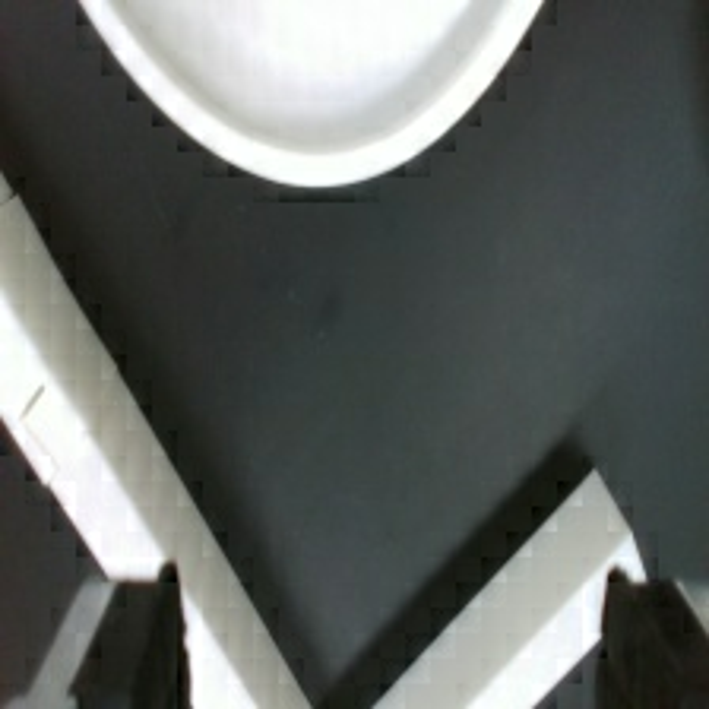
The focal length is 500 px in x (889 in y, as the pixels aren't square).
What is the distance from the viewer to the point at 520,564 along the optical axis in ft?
0.74

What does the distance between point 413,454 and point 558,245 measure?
7.8 cm

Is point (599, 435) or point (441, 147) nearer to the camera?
point (441, 147)

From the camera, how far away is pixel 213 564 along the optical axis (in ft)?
0.71

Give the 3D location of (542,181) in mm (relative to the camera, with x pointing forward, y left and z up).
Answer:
(200, -73, 37)

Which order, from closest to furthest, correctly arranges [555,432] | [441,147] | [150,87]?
1. [150,87]
2. [441,147]
3. [555,432]

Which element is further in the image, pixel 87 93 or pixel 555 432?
pixel 555 432

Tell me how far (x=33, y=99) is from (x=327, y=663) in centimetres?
18.1

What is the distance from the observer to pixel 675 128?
0.20 metres

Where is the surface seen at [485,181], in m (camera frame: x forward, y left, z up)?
(0.198, -0.050, 0.037)

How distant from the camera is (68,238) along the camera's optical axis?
190 millimetres

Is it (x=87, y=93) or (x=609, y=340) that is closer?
(x=87, y=93)

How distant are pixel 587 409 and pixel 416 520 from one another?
3.20 inches

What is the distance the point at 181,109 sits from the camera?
0.575ft

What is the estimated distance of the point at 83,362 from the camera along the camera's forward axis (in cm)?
19.1

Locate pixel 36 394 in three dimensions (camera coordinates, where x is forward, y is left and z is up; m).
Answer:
(0.176, 0.113, -0.009)

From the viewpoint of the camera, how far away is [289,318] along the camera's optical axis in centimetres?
20.4

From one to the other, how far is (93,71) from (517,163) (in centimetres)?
15.9

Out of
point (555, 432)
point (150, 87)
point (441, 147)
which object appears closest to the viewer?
point (150, 87)

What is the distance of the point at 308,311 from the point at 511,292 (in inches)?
3.33

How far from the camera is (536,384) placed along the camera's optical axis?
0.22 meters

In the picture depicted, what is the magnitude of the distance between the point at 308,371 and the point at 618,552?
139 millimetres

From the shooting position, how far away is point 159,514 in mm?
199
